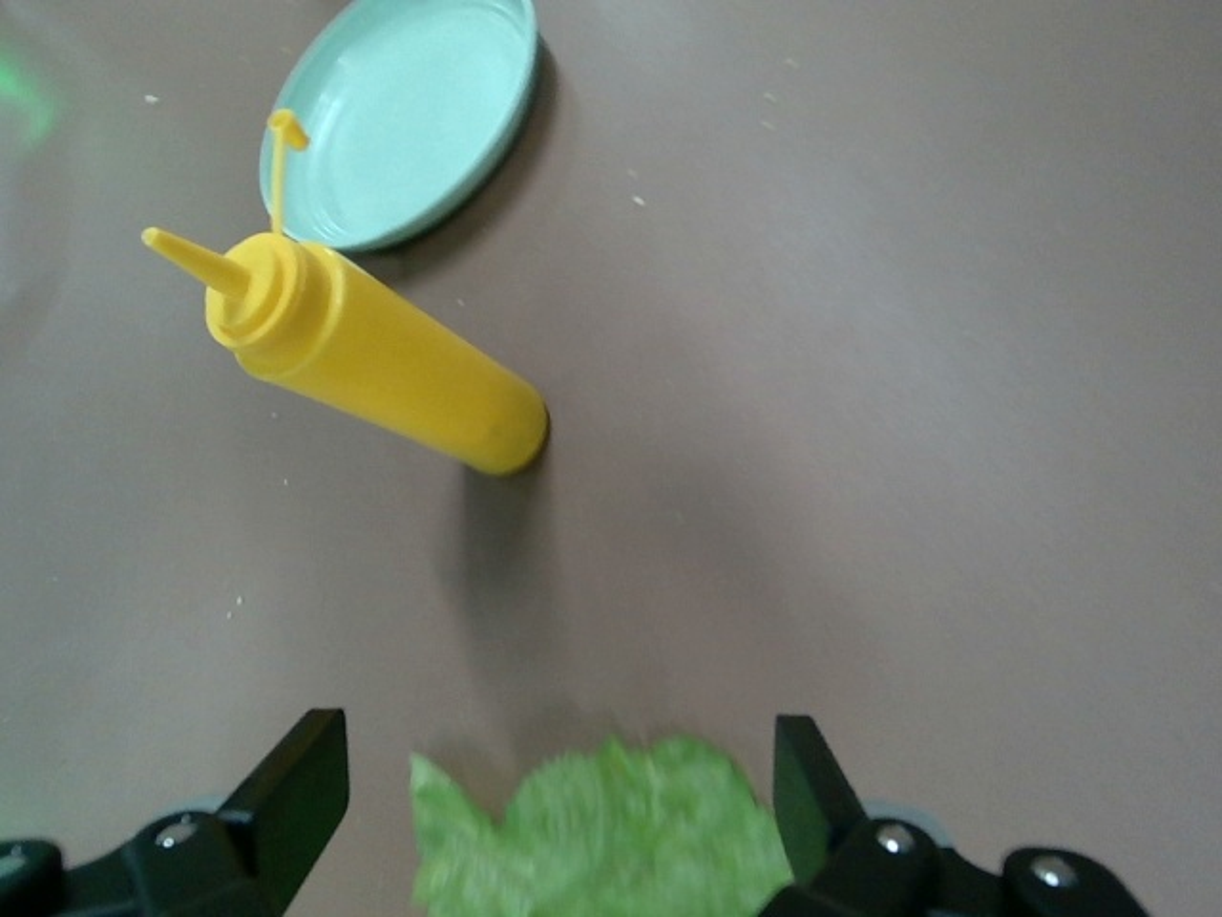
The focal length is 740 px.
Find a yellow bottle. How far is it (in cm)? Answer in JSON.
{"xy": [308, 323], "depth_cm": 22.2}
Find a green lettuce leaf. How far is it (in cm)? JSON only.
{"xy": [617, 831], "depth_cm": 26.7}
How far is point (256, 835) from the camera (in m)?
0.113
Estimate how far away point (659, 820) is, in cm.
26.4
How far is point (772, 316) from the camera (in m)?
0.313
